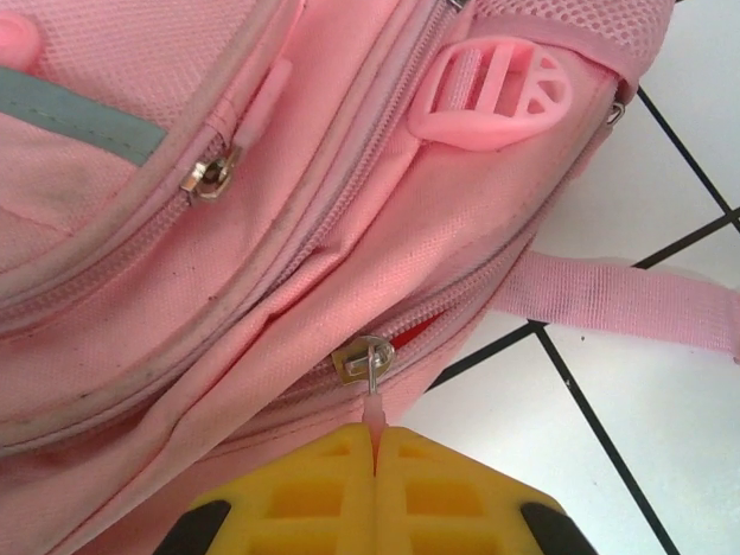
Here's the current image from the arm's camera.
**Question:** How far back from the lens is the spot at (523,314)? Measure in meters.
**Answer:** ~0.164 meters

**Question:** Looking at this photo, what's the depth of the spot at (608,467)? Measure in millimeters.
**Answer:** ~153 millimeters

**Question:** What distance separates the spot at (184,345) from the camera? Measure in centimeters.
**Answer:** ~10.1 centimeters

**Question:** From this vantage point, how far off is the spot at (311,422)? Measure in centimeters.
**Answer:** ~12.3 centimeters

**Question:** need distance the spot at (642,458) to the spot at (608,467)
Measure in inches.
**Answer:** ~0.5 inches

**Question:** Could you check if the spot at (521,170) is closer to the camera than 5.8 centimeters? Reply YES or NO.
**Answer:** NO

